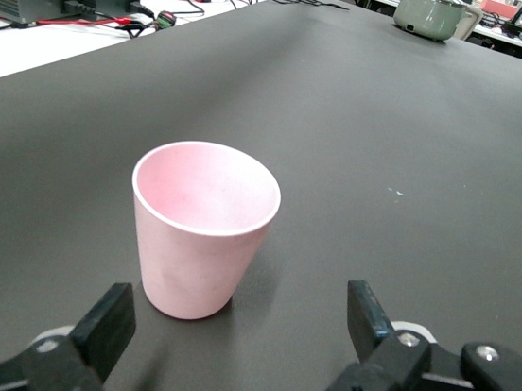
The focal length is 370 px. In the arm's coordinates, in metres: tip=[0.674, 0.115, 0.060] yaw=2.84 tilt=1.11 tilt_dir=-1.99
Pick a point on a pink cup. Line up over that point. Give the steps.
Pink cup: pixel (207, 199)
Where the gripper would land: (223, 372)
Gap right in the image ≈ -0.026 m
Gap up in the image ≈ 0.079 m
Image right, in the arm's axes = (cos(yaw), sin(yaw)) = (cos(2.84), sin(2.84)) = (-0.955, 0.297)
Image up, in the arm's axes = (-sin(yaw), cos(yaw)) = (-0.297, -0.955)
Move = gap right × image right + gap up × image up = -0.026 × (-0.955, 0.297) + 0.079 × (-0.297, -0.955) = (0.001, -0.083) m
Target = tip + move = (0.674, 0.115) + (0.001, -0.083) = (0.675, 0.032) m
Distance to move = √(0.001² + (-0.083)²) = 0.083 m
Lined up before the move (within 0.02 m)? 0.083 ≥ 0.02, so no
